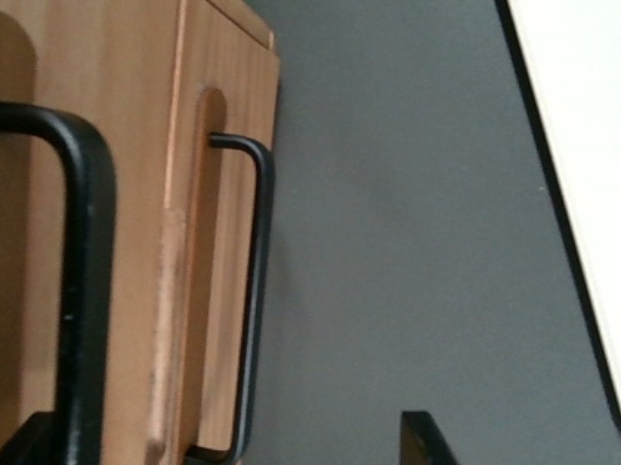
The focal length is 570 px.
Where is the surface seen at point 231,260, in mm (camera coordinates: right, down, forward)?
(-45, 16, 320)

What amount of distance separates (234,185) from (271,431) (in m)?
0.205

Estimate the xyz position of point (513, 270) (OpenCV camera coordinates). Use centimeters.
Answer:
(12.9, 2.4, 37.4)

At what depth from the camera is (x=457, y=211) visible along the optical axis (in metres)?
0.378

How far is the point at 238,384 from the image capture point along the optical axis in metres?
0.277

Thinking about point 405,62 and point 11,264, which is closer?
point 11,264

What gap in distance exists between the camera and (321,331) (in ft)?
1.327

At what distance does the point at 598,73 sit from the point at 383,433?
0.269 metres

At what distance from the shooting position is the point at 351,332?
40.0 centimetres

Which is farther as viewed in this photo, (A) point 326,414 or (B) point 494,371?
(A) point 326,414

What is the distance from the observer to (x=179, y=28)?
0.765 feet

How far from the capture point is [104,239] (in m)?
0.129

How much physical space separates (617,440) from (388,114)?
9.90 inches

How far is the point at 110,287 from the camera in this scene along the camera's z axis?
5.25 inches

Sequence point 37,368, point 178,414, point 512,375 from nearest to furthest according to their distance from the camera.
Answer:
point 37,368 → point 178,414 → point 512,375

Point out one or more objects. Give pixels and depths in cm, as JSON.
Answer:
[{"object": "matching handle", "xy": [252, 301], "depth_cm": 28.1}]

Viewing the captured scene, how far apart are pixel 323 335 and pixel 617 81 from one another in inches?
9.58

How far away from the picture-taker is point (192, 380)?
287mm
